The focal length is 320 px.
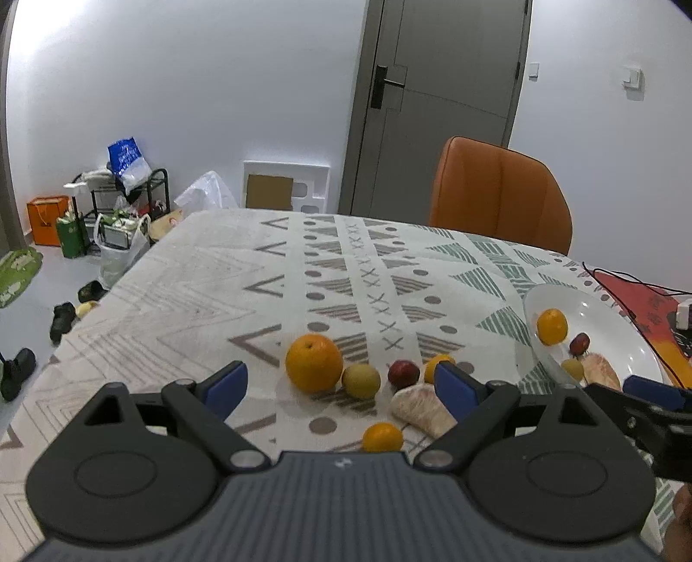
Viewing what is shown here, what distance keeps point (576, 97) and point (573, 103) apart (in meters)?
0.03

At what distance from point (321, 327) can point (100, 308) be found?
22.5cm

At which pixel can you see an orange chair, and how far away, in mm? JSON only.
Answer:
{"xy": [497, 199], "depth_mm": 767}

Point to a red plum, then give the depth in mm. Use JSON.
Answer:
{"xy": [403, 374], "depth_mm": 230}

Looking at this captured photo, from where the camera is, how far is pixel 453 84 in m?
1.36

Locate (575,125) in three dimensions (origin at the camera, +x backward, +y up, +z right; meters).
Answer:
(-0.973, 0.699, 0.994)

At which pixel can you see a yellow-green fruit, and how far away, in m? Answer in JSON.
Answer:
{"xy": [361, 381], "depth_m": 0.219}

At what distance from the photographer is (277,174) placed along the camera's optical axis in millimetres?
1587

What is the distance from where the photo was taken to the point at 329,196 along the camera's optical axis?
168.8cm

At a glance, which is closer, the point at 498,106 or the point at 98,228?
the point at 98,228

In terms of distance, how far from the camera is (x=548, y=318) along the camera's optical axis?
0.936 feet

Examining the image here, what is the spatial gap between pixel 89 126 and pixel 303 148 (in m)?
1.40

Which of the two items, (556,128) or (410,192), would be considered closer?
(556,128)

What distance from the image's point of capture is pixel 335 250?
1.341ft

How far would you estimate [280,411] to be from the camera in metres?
0.21

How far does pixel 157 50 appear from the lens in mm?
1152

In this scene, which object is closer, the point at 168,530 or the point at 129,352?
the point at 168,530

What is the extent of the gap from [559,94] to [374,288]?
1494mm

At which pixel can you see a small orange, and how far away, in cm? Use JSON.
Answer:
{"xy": [383, 437], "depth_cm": 18.0}

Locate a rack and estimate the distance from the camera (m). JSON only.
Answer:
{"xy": [116, 202], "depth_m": 1.438}

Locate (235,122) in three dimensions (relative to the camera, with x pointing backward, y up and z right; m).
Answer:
(-1.449, 0.863, -0.556)

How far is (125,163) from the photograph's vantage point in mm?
1339
